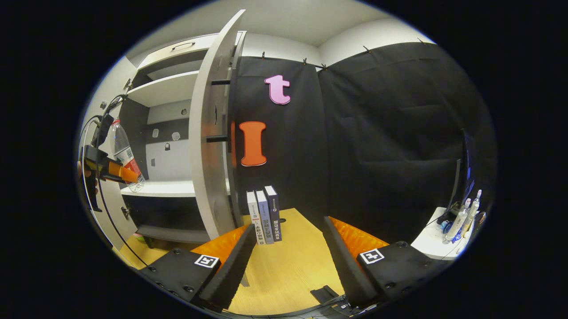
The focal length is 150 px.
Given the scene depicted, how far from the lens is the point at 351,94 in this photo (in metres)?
0.769

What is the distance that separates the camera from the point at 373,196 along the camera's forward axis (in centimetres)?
67.7

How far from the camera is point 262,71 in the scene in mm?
803

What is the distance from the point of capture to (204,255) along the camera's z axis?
2.52 inches

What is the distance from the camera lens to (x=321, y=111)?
3.046 ft

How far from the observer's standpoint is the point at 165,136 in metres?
0.435

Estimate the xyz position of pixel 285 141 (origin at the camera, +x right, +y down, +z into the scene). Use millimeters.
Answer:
(2, -151, 854)

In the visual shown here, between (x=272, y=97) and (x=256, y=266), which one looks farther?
(x=272, y=97)

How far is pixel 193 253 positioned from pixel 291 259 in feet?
1.458

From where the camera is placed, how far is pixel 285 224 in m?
0.649

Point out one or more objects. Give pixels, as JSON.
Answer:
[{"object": "bottle", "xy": [124, 153]}, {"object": "white side table", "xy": [432, 243]}]

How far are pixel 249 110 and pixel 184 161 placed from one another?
0.512m

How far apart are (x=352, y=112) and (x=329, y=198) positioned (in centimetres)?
68.9

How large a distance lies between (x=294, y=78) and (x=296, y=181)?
0.845m

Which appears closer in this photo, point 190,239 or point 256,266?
point 190,239

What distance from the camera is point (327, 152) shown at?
936 millimetres

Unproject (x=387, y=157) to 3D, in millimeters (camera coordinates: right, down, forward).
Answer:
(554, -33, 618)

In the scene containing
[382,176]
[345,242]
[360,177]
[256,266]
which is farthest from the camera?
[360,177]
